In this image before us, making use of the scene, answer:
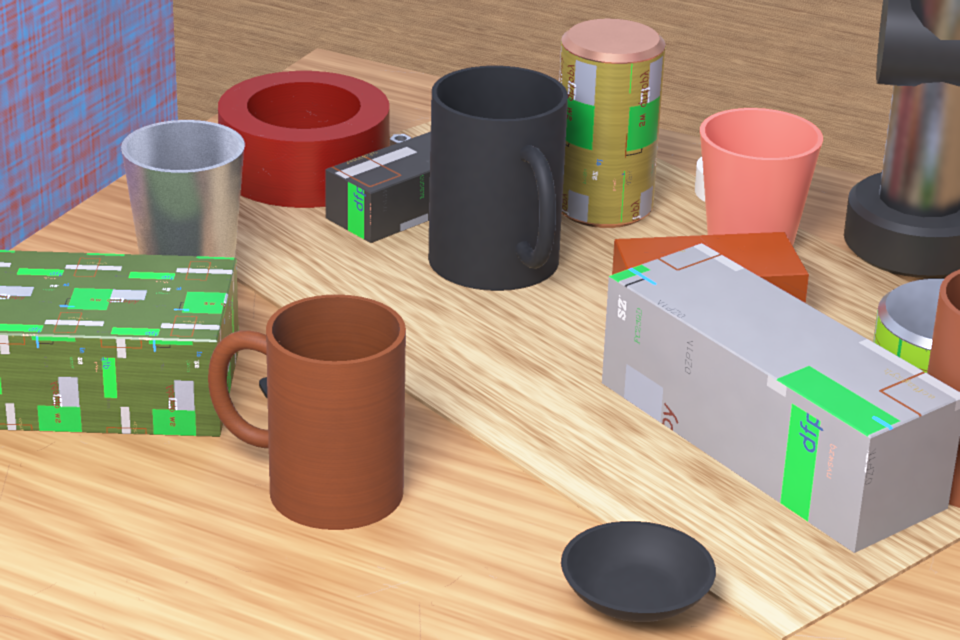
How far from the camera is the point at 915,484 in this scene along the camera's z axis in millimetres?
1136

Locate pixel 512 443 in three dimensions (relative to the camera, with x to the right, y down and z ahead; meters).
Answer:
(0.018, 0.068, 1.210)

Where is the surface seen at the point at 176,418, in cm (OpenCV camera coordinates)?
(-16.6, 5.4, 120.5)

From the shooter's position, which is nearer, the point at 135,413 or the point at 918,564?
the point at 918,564

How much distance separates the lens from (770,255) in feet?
4.345

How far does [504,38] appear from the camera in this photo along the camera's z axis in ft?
12.527

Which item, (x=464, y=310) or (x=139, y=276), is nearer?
(x=139, y=276)

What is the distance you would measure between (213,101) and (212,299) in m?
2.378

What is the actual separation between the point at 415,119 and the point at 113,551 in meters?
0.549

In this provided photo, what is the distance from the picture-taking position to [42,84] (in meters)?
1.618

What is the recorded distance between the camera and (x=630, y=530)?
111.3 cm

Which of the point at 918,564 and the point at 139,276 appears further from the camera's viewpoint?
the point at 139,276

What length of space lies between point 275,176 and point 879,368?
18.18 inches

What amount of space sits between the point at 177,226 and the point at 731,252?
0.330m

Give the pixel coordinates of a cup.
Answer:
(756, 180)

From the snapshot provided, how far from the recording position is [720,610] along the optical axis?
3.573 feet

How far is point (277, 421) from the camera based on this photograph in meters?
1.123

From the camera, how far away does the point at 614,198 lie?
1420mm
